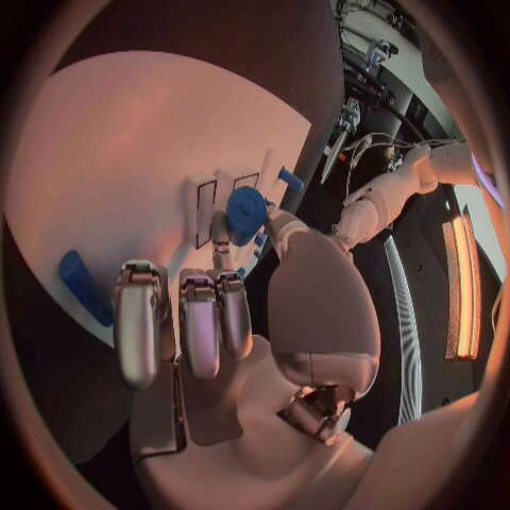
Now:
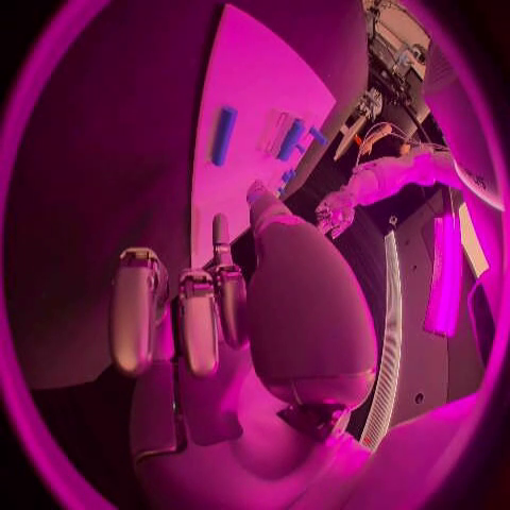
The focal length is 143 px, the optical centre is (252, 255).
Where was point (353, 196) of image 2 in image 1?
[349, 238]
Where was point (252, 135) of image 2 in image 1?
[164, 237]
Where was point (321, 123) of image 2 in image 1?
[295, 161]
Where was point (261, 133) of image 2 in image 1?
[183, 223]
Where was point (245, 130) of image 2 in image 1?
[144, 239]
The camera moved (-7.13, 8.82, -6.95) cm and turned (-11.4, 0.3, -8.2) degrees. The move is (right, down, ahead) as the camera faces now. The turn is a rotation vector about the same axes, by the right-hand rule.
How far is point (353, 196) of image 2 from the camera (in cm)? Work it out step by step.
Match in image 1: (349, 238)
Lens distortion: too large to triangulate
Depth ≈ 37.6 cm
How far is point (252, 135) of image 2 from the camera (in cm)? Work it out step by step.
Match in image 1: (164, 237)
Lens distortion: too large to triangulate
Depth ≈ 17.1 cm
